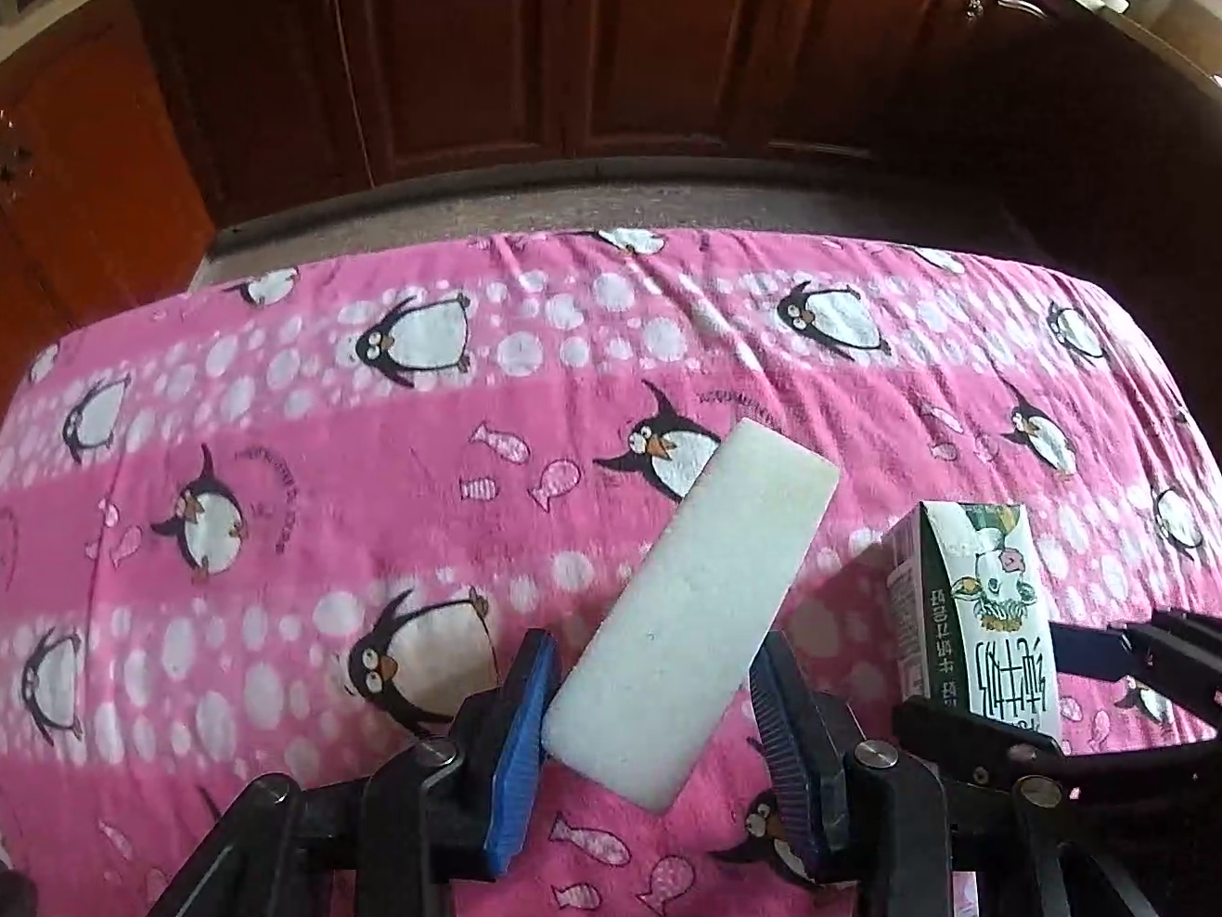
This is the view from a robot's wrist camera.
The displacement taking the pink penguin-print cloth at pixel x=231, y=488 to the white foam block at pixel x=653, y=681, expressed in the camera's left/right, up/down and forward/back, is 169 mm right, 40 mm down and 82 mm back.
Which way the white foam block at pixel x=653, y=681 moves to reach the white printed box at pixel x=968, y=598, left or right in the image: right.
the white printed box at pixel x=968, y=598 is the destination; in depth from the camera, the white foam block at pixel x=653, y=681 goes farther
